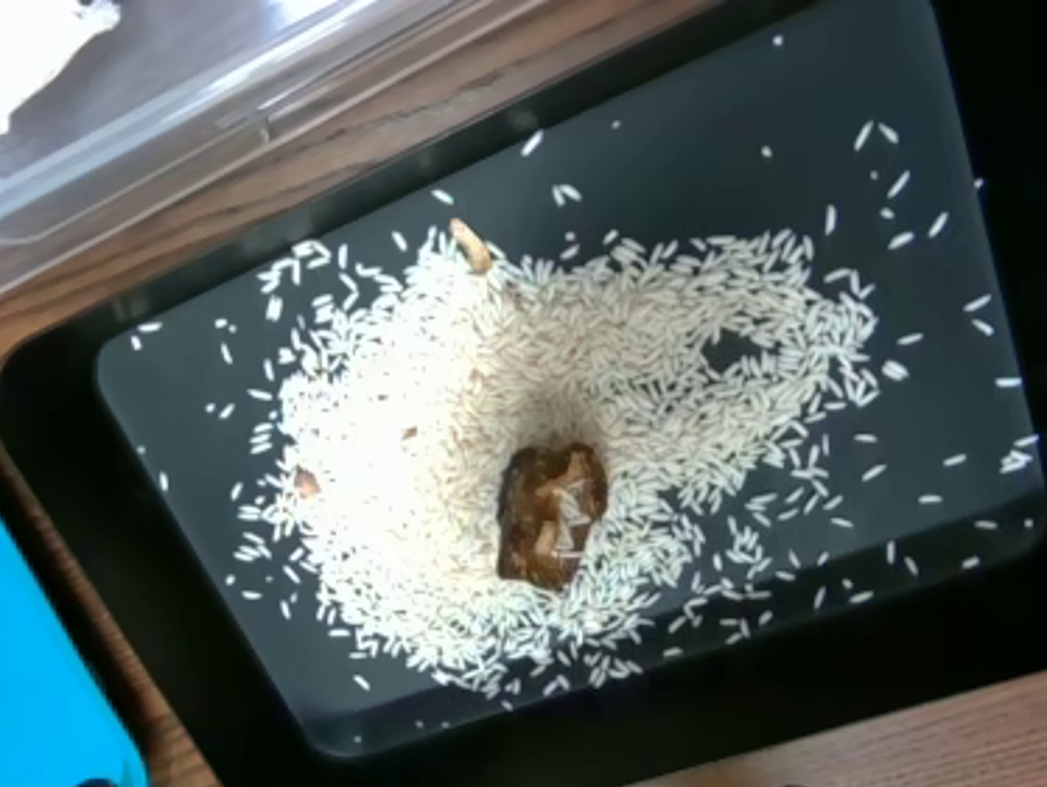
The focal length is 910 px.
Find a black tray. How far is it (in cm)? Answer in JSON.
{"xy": [356, 768], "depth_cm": 32.4}
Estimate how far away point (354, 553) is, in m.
0.291
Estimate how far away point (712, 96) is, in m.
0.228
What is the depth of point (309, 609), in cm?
30.2
